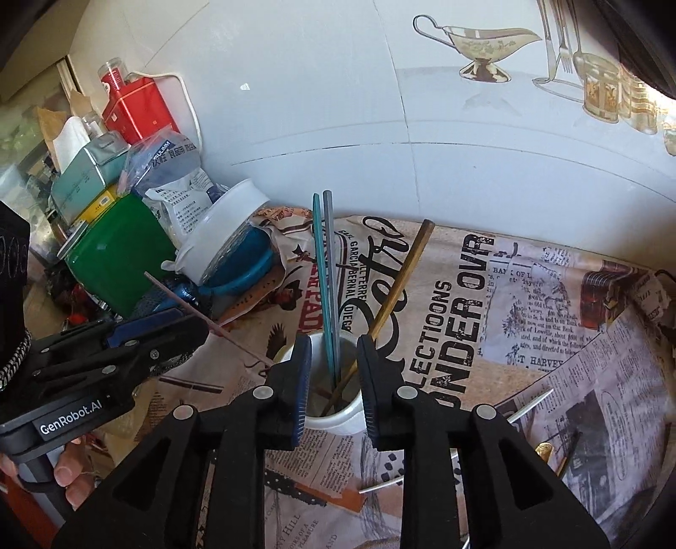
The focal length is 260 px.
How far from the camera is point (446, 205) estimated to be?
316mm

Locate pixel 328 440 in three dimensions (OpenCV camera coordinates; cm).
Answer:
(-0.3, 17.6, 24.5)

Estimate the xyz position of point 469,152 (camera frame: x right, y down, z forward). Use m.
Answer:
(0.160, -0.147, 0.245)

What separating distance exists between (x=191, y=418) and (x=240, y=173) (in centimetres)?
45.8

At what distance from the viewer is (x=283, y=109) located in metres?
0.301

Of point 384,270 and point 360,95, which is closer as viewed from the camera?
point 360,95

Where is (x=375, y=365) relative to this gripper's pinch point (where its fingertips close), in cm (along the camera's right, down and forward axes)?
(1.6, -0.4, -3.6)

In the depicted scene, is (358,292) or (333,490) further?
(358,292)

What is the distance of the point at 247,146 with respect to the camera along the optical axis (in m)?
0.378

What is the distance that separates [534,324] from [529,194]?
160mm

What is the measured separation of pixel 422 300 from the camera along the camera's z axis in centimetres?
32.8

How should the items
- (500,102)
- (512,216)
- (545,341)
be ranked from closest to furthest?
(500,102) < (545,341) < (512,216)

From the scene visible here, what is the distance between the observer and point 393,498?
183mm

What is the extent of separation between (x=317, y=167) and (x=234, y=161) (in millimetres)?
170

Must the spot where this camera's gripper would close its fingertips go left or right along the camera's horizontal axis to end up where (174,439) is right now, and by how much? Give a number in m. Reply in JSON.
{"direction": "left", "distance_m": 0.043}

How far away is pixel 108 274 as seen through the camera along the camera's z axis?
1.071 ft

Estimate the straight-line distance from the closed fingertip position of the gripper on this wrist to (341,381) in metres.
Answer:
0.109

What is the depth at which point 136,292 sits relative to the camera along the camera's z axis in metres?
0.374

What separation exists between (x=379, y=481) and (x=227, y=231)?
0.344 m

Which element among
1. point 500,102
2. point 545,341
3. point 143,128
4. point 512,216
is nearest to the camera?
point 500,102

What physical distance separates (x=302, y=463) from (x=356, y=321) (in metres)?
0.191

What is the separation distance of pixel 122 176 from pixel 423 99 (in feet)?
1.386

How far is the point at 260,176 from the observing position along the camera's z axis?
1.387 feet

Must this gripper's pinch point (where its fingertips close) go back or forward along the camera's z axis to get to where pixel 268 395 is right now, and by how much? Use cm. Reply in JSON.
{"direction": "back", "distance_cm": 5.4}

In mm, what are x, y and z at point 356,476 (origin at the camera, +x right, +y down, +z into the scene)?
(27, 202, 209)

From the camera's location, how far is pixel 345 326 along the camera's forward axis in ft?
1.106

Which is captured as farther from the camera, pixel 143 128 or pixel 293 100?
pixel 143 128
